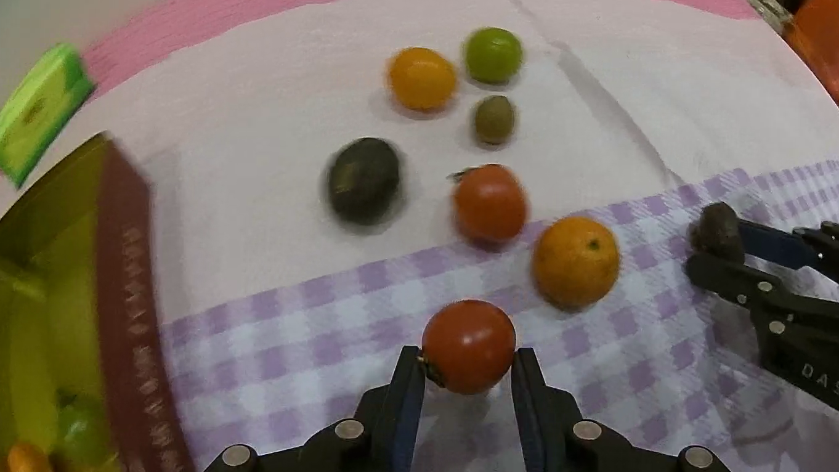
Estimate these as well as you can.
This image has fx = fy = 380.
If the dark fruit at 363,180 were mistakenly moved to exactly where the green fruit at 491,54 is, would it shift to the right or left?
right
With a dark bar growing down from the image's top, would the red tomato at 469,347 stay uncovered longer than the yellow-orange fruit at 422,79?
yes
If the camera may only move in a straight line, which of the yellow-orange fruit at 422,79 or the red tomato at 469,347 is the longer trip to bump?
the yellow-orange fruit
